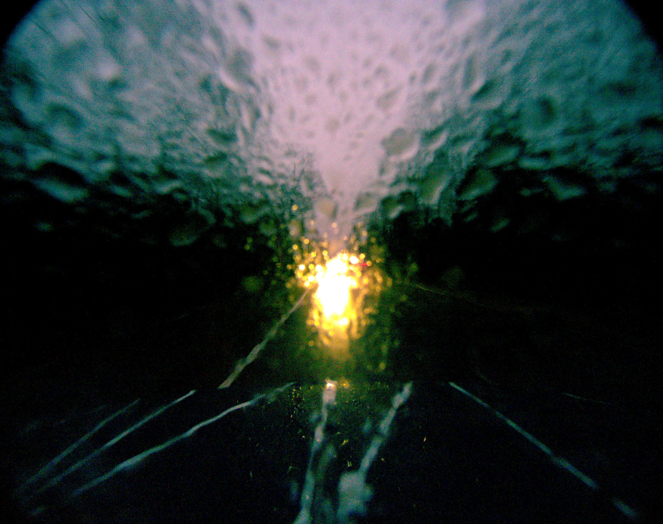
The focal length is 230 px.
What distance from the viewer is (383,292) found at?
12460 millimetres

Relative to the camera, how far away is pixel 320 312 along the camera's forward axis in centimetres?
781

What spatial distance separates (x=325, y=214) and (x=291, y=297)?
3446cm

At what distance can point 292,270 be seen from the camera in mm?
50982

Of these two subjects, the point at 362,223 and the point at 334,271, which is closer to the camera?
the point at 334,271

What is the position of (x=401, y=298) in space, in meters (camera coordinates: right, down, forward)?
(3.07, 1.52, 10.40)

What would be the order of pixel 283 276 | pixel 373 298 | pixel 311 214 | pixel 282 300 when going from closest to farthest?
pixel 373 298 → pixel 282 300 → pixel 283 276 → pixel 311 214

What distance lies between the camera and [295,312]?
26.4 feet

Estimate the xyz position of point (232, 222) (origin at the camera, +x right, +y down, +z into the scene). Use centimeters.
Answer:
(-989, -411, 2290)

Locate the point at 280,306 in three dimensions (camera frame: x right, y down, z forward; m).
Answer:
(-2.10, 1.68, 9.28)

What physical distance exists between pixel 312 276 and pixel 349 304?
1888cm

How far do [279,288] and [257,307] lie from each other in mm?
6815

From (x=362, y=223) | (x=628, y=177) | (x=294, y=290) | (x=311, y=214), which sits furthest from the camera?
(x=311, y=214)

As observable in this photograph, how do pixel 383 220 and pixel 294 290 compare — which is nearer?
pixel 294 290

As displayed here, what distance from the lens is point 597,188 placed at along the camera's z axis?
1142 cm

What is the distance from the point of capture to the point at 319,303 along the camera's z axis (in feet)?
31.3

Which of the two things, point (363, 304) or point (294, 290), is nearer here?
point (363, 304)

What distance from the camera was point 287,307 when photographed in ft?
29.8

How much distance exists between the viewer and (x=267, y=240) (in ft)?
112

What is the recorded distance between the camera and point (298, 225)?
34873 mm

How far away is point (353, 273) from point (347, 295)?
17.8m

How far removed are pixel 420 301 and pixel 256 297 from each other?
329 inches

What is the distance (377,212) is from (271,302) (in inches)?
2086
